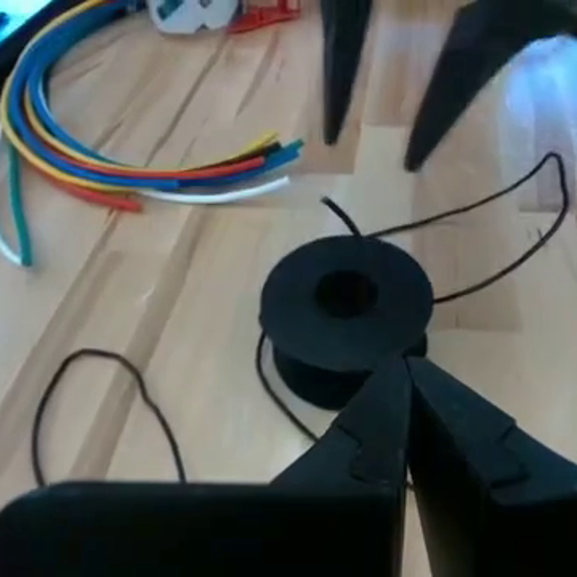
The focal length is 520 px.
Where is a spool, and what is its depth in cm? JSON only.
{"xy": [347, 298], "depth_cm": 21.2}
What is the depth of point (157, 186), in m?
0.296
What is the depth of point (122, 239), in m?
0.280
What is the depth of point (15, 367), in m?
0.228
